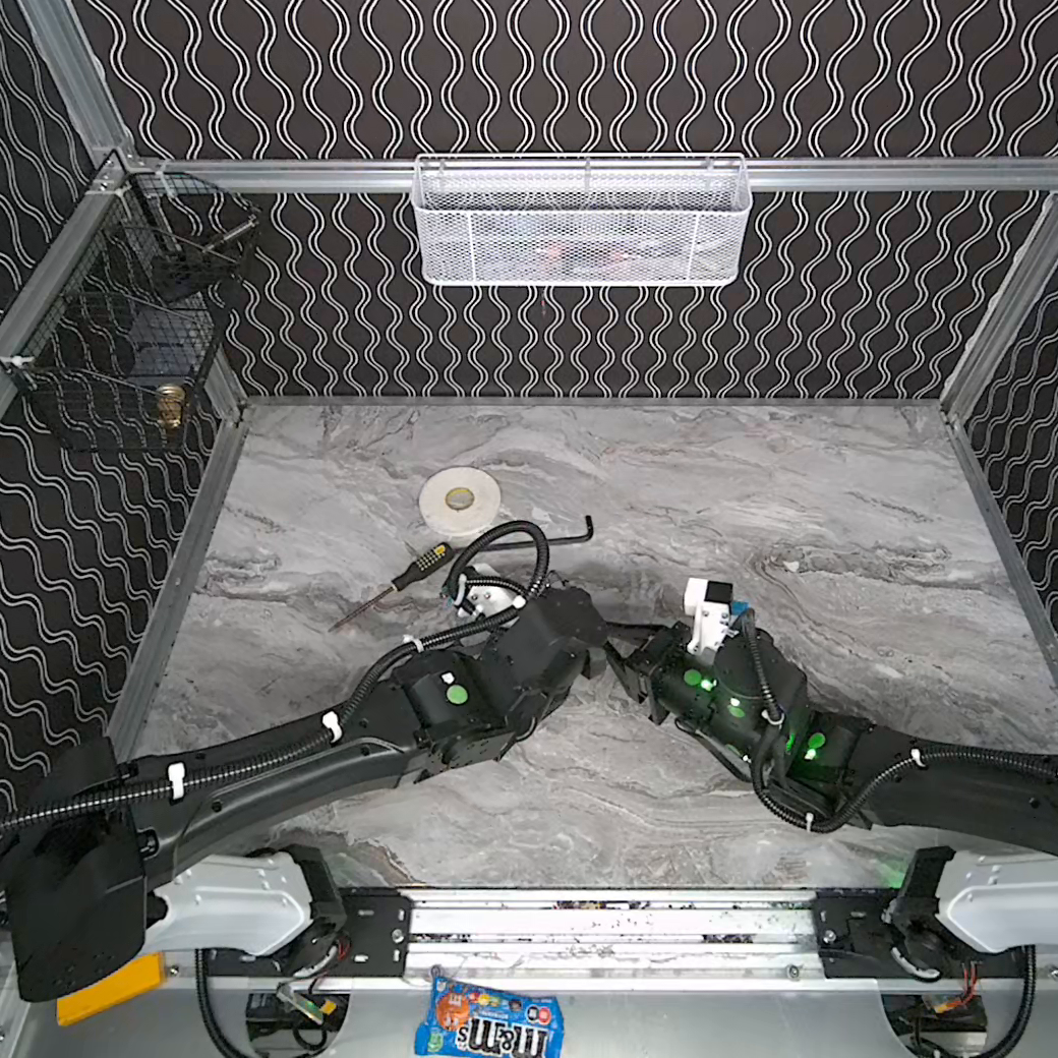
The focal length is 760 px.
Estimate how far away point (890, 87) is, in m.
0.89
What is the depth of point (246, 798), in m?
0.45
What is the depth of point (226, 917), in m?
0.55
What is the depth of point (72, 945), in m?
0.40
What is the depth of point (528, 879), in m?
0.79
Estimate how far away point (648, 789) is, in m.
0.85
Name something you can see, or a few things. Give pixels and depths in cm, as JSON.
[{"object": "brass padlock in basket", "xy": [168, 393], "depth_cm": 82.6}, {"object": "white tape roll", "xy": [455, 502], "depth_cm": 109.2}]
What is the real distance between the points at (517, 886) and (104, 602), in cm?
59.4
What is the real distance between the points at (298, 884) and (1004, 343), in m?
1.15
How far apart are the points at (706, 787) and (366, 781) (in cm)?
47.9
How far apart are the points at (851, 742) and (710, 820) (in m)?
0.28
